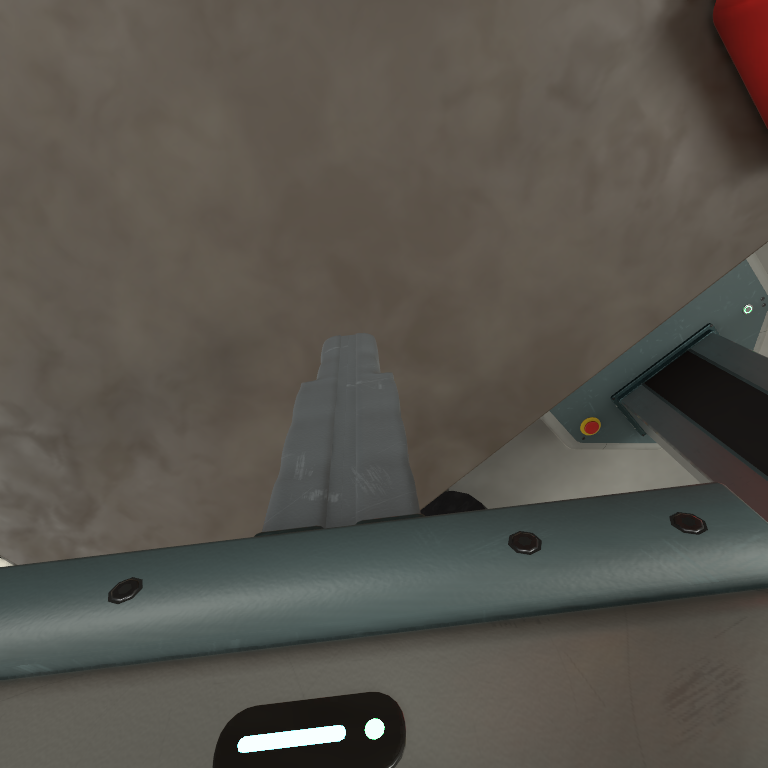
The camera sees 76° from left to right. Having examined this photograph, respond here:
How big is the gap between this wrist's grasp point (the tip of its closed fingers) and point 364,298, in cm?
9.9

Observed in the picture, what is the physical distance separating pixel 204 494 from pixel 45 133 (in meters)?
0.235

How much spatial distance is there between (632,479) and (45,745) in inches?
67.34

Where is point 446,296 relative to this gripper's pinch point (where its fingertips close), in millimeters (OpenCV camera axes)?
(52, -44, 92)

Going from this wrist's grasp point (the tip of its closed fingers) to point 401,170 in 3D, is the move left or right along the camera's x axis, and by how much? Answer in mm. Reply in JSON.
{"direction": "right", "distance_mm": 23}

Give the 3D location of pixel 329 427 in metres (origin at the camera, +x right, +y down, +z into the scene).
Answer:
(-0.015, 0.012, 0.130)

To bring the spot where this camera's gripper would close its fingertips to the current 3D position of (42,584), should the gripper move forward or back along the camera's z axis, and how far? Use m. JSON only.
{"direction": "back", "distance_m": 0.134}

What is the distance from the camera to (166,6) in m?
0.234

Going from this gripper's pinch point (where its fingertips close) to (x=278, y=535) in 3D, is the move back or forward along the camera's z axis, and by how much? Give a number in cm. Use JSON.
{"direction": "back", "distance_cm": 12.9}

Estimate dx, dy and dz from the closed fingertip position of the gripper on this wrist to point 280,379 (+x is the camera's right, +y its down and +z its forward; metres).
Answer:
(-0.054, 0.007, 0.108)

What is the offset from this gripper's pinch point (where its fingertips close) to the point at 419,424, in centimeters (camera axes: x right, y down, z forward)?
(3.8, 3.8, 12.7)

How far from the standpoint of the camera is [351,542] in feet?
0.246

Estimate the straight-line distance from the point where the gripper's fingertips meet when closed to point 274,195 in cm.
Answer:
12.3

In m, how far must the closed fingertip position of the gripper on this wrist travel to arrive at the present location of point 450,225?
0.123

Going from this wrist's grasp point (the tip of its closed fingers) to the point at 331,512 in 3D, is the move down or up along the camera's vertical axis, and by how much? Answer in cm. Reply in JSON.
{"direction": "down", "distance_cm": 3.6}

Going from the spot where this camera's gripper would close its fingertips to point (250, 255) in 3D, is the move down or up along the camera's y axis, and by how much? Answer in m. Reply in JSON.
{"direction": "up", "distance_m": 0.065}

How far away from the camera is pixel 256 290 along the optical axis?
0.957 ft

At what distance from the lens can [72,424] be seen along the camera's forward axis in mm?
321

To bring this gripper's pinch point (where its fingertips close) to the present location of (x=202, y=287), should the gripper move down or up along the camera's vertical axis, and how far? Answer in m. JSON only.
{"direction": "up", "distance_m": 0.047}

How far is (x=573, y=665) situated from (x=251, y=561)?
0.150 feet
